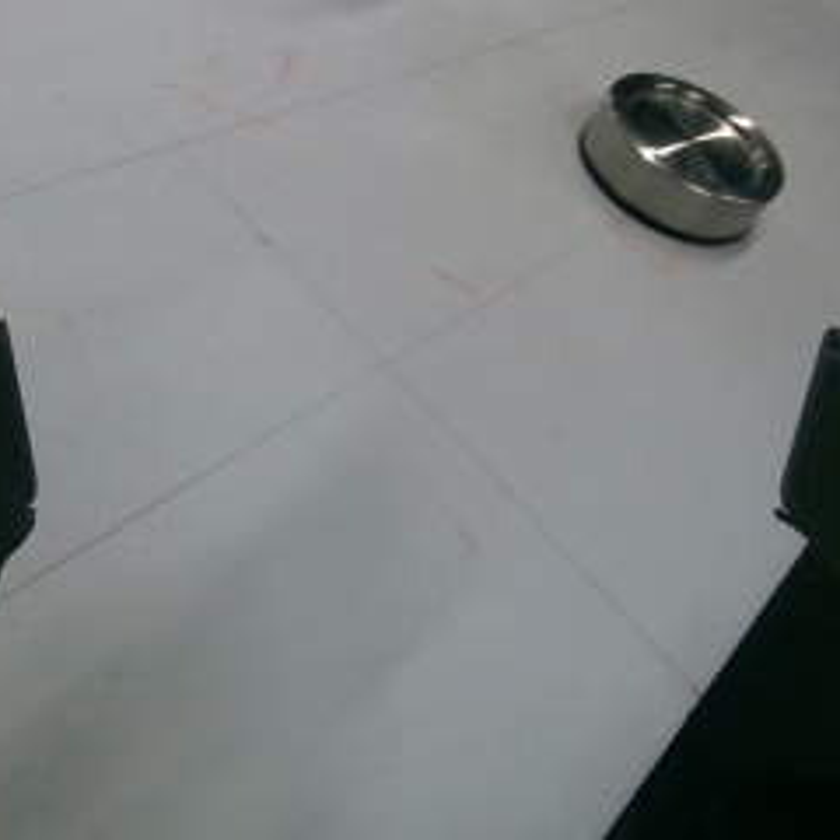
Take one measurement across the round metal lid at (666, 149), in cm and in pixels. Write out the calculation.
Actual size ≈ 6.6 cm
Endpoints: (601, 103), (758, 214)
Size in pixels = √((758 - 601)² + (214 - 103)²) = 192 px
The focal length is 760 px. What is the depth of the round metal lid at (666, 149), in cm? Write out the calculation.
Depth = focal length × actual size / size in pixels = 760 × 6.6 / 192 = 26.1 cm
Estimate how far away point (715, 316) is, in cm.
24.6
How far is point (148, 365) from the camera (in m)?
0.174
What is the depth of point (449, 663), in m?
0.155
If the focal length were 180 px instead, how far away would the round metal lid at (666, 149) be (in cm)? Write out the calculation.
Depth = focal length × actual size / size in pixels = 180 × 6.6 / 192 = 6.2 cm
